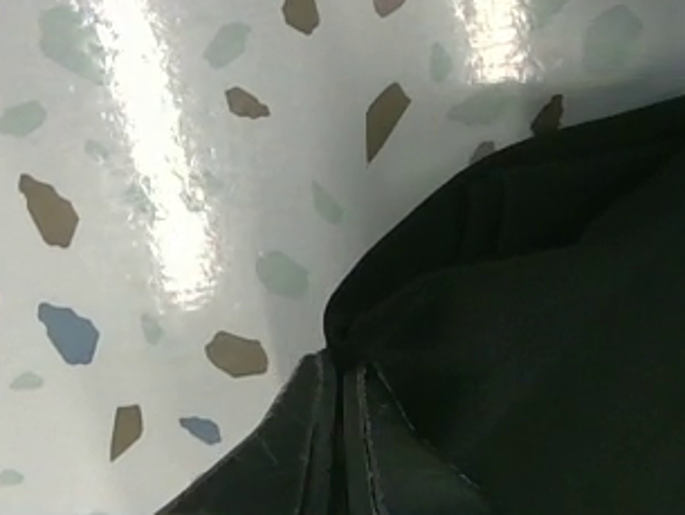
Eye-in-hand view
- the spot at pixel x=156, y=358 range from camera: 22.3 centimetres
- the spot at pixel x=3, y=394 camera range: 22.7 centimetres
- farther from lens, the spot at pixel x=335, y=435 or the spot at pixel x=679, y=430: the spot at pixel x=679, y=430
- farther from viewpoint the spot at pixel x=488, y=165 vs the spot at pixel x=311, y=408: the spot at pixel x=488, y=165
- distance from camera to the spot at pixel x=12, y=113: 19.9 centimetres
